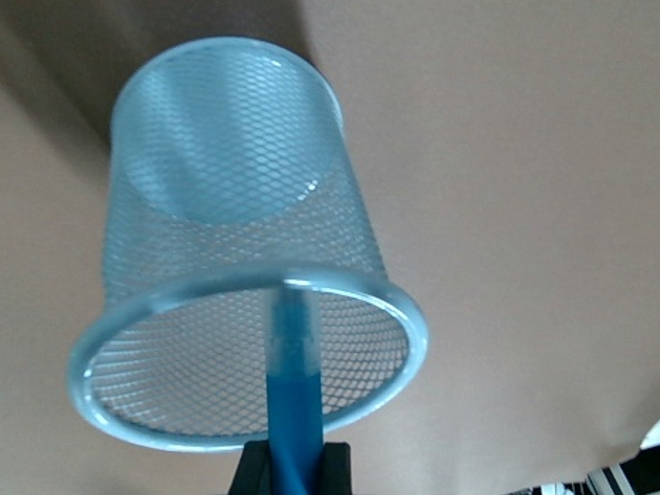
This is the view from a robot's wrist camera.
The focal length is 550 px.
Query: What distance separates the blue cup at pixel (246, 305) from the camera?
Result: Roughly 16.4 centimeters.
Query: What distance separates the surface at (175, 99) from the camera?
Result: Roughly 14.7 centimeters.
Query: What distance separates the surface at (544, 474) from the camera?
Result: Roughly 67.4 centimeters.
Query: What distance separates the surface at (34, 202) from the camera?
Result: Roughly 19.9 centimeters.
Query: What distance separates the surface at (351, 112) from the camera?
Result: Roughly 19.9 centimeters.
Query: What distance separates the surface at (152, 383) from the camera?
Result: Roughly 15.0 centimeters.
